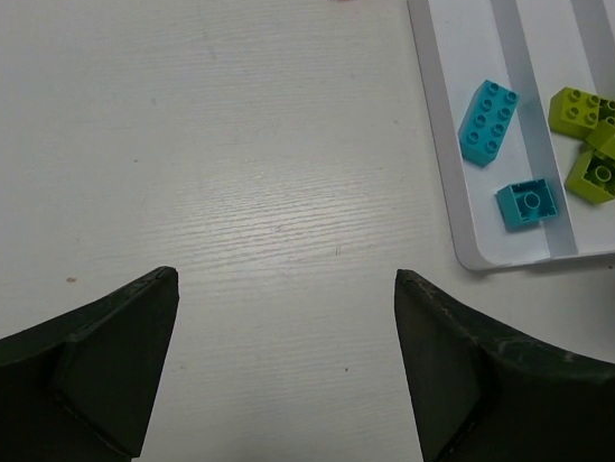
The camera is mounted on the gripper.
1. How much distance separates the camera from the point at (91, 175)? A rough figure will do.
33 centimeters
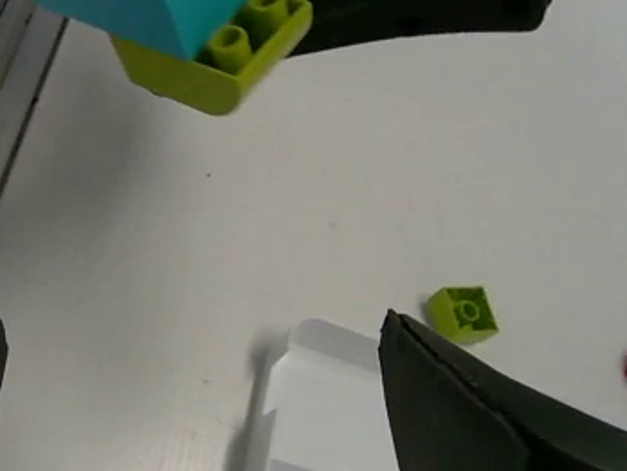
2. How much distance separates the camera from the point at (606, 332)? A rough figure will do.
53 centimeters
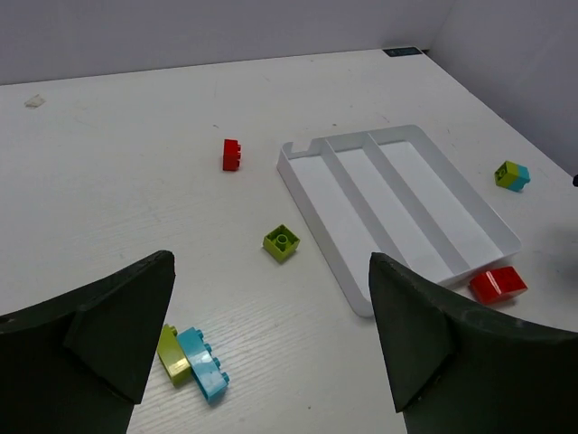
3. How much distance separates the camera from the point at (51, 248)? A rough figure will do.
39 centimeters
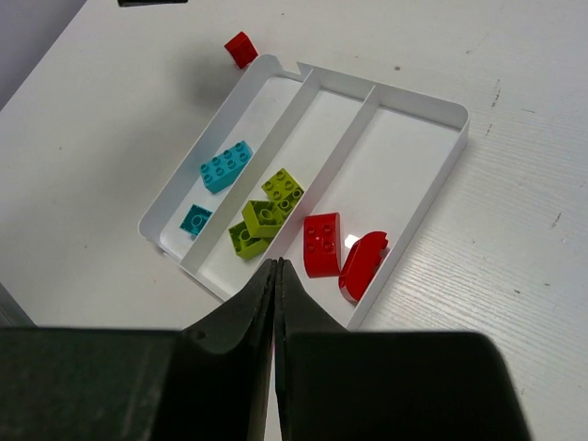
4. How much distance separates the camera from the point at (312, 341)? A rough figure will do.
3 centimeters
